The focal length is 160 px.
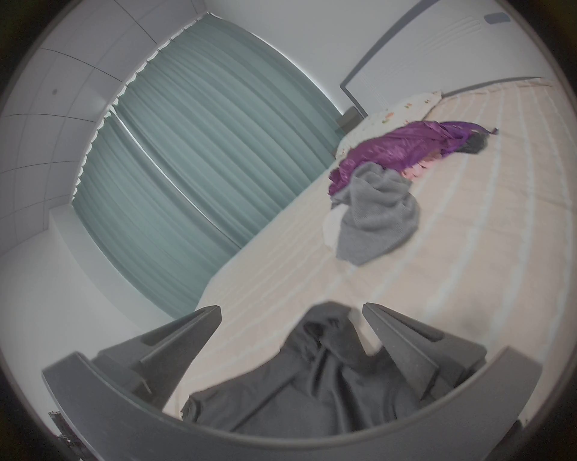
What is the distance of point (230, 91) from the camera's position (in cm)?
110.5

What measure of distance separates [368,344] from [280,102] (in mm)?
1717

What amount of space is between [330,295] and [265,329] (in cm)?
17.0

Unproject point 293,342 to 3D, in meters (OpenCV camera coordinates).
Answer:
(0.008, 0.176, 0.215)

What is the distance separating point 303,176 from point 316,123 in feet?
1.822

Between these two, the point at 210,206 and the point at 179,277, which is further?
the point at 179,277

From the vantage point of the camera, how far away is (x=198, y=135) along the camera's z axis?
1.194m

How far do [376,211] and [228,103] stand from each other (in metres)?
1.620

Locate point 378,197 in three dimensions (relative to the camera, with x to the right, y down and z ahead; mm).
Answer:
(154, -57, 240)

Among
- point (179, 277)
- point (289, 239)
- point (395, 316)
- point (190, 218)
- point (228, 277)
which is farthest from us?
point (179, 277)

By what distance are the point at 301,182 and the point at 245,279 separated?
43.17 inches

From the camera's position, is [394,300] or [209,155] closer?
[394,300]

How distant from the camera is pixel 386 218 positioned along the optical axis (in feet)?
0.728

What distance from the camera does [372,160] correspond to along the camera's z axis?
297mm

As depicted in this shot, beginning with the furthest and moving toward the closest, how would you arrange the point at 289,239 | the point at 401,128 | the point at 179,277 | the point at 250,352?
the point at 179,277 > the point at 289,239 > the point at 401,128 > the point at 250,352

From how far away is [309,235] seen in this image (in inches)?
19.86

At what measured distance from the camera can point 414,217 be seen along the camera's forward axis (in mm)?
213

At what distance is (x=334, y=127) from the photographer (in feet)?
4.399

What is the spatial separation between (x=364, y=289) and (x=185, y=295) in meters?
2.155

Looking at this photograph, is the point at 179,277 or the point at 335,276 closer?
the point at 335,276

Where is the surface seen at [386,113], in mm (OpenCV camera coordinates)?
(502, -599, 596)

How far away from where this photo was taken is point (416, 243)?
0.199m

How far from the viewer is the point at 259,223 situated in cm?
151.3
